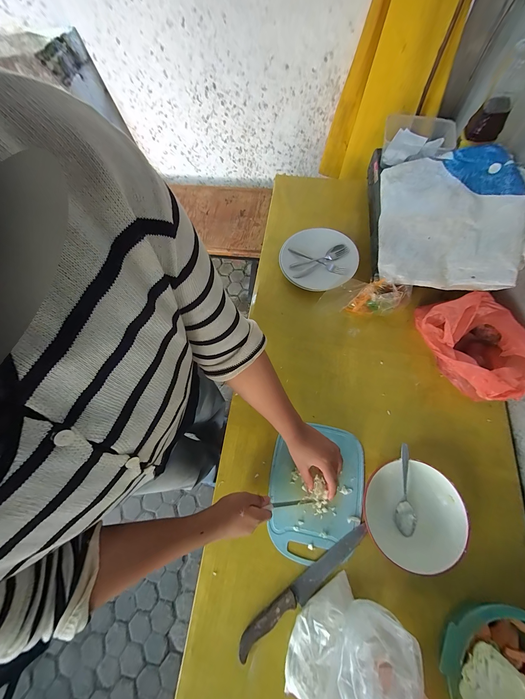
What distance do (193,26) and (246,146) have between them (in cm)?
37.0

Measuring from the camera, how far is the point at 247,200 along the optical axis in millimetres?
1147

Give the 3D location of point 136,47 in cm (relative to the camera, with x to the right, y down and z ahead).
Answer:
(-43.9, -104.9, 86.7)

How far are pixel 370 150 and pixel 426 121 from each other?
366 millimetres

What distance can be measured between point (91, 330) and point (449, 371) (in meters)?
0.64

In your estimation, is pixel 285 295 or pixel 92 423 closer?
pixel 92 423

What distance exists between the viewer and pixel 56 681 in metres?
0.99

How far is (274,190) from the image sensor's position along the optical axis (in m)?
0.79

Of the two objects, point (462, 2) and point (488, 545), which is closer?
point (488, 545)

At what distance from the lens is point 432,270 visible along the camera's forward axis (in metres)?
0.55

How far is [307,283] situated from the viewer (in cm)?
65.5

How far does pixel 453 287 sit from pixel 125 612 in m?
1.66

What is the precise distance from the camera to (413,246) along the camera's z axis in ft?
1.86

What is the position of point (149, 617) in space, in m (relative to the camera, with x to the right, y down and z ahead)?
(-0.471, 1.120, 1.036)

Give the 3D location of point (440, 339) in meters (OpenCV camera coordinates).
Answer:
(0.393, -0.021, 0.551)

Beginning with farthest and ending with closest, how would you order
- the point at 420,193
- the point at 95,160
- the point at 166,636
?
the point at 166,636 → the point at 420,193 → the point at 95,160

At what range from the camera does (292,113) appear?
96.6 cm

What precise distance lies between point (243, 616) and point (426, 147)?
1110 mm

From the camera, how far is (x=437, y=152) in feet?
2.02

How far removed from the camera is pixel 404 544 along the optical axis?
45.5 centimetres

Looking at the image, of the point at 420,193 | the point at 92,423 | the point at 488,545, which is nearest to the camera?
the point at 92,423

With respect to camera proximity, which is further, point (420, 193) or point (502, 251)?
point (420, 193)

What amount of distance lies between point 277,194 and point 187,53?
0.61m
